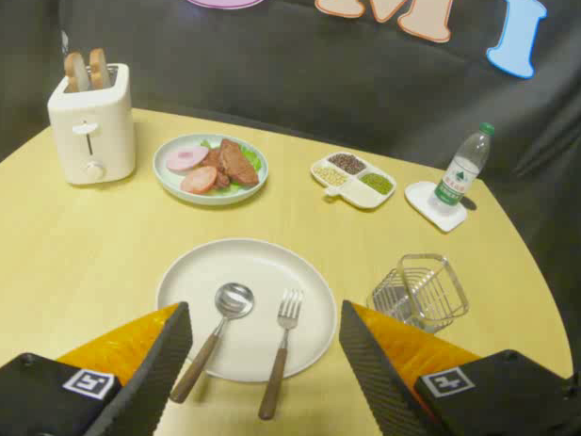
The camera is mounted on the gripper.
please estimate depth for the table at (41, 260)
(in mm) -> 306
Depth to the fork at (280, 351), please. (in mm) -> 303
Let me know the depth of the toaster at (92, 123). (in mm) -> 352
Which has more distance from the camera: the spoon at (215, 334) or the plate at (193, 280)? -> plate
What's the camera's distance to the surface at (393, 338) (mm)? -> 114
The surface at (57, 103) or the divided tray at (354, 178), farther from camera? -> divided tray at (354, 178)
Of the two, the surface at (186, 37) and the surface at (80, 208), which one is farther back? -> surface at (186, 37)
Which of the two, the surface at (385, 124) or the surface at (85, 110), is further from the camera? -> surface at (385, 124)
